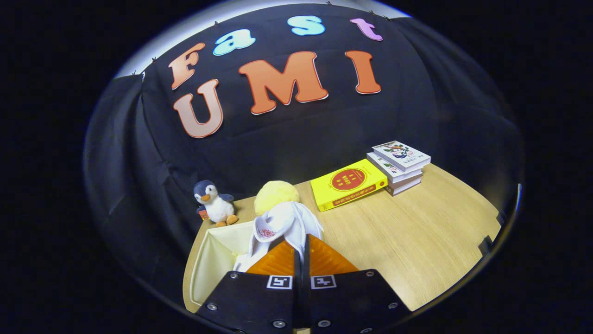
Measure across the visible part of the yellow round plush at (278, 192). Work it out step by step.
True span: about 15.4 cm
Opposite edges: (254, 202), (295, 187)
Span in the image = sqrt((295 - 254)^2 + (202 - 187)^2) = 44 px
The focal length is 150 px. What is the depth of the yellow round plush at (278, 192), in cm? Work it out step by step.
Depth = focal length * true span / span in the image = 150 * 15.4 / 44 = 52.5 cm
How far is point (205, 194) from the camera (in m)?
0.485
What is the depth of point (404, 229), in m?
0.326
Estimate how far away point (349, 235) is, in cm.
37.7
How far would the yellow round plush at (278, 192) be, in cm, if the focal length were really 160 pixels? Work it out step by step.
Depth = focal length * true span / span in the image = 160 * 15.4 / 44 = 56.0 cm
